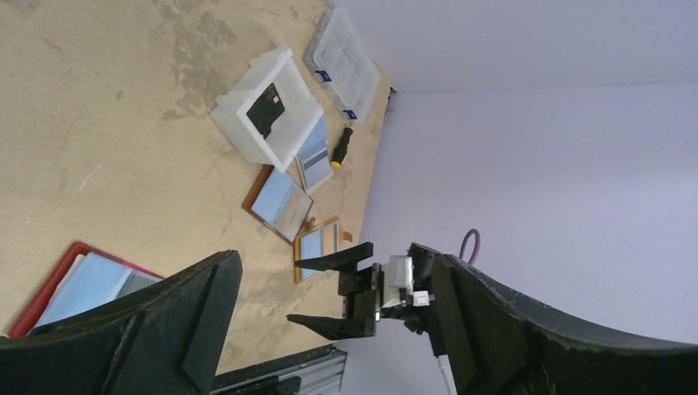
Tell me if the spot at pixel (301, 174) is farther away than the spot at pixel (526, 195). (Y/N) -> N.
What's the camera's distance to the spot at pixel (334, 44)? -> Around 26.6 in.
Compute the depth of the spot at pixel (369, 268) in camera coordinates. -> Depth: 19.8 in.
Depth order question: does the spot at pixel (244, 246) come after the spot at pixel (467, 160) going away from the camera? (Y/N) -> N.
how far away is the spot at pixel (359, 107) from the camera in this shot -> I'd estimate 30.3 in.
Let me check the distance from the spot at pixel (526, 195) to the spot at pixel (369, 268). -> Close to 19.0 in.
